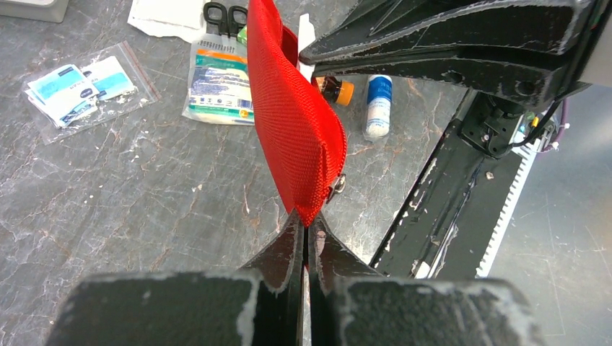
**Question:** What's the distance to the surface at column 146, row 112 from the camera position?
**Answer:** 36.7 centimetres

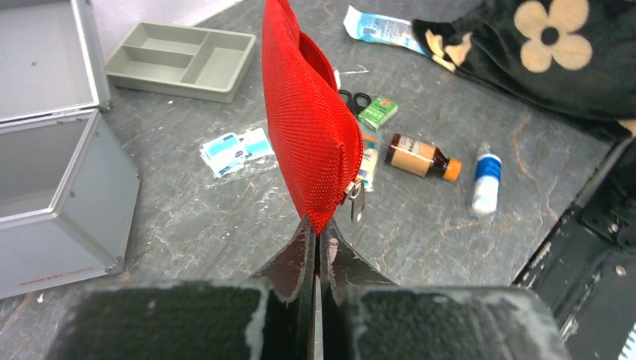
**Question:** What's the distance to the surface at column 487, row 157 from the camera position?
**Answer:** 44.3 centimetres

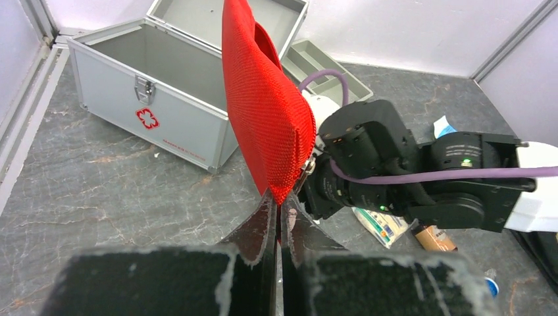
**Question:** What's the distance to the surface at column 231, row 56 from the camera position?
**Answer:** 14.8 centimetres

